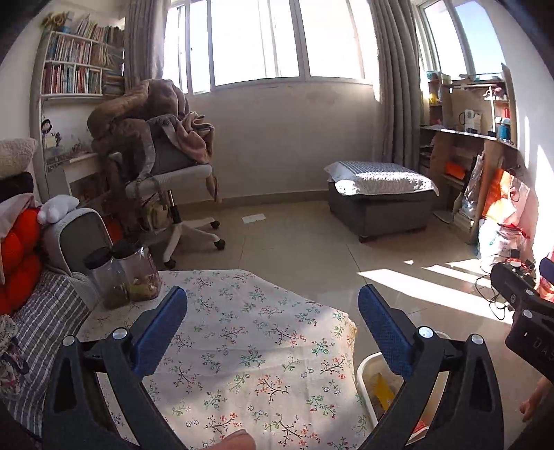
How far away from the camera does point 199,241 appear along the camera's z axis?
4.402 feet

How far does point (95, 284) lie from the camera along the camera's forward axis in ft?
1.411

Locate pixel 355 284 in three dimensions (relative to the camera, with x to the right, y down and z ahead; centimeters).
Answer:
(35.7, 24.0, 85.8)

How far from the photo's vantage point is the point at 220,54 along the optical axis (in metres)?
1.325

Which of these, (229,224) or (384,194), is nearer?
(384,194)

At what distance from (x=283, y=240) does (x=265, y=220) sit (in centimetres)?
33.1

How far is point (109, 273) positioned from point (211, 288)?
290mm

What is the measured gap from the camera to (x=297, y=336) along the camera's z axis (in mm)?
372

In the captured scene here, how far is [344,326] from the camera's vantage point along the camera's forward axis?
0.399m

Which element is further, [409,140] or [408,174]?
[409,140]

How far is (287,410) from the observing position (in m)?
0.236

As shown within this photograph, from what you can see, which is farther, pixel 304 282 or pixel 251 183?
pixel 251 183

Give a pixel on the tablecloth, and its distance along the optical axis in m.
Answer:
(249, 332), 0.397 m

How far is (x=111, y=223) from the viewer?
3.874 feet

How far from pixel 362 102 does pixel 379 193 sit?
3.346 ft

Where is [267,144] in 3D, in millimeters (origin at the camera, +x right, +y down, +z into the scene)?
(-46, -708, 1686)

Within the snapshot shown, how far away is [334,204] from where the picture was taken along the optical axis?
1.481 m

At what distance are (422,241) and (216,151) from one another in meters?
1.710
